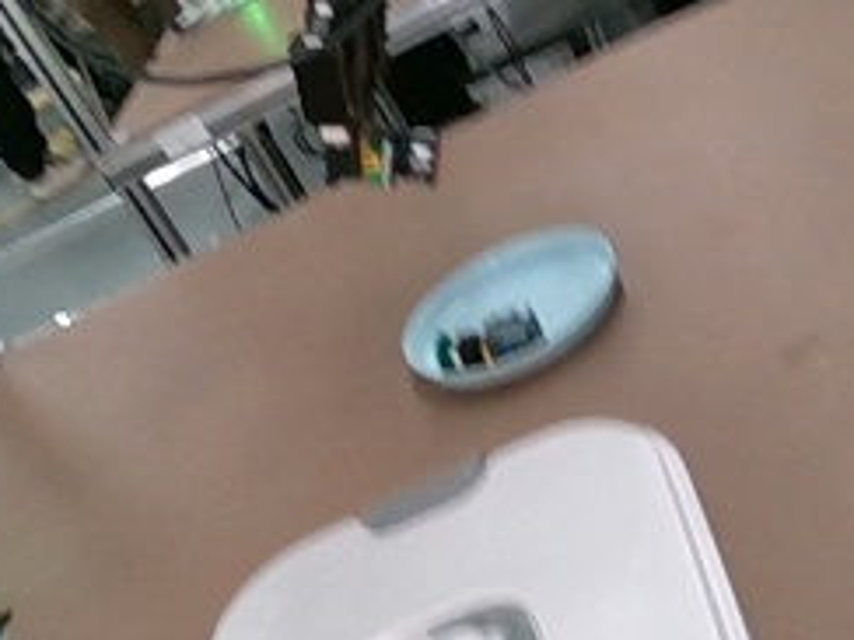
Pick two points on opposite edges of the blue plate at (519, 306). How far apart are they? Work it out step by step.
True size ≈ 18.3 cm
Edge pixels: (408, 363), (615, 260)
Size in the image = sqrt((615 - 408)^2 + (363 - 260)^2) = 231 px
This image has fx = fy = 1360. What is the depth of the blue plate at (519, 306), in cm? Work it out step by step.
Distance = focal length * true size / size in the image = 1360 * 18.3 / 231 = 107.7 cm
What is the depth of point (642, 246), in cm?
110.2
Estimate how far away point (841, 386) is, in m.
0.833
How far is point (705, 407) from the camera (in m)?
0.880
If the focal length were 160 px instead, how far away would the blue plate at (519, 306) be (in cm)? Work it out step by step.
Distance = focal length * true size / size in the image = 160 * 18.3 / 231 = 12.7 cm
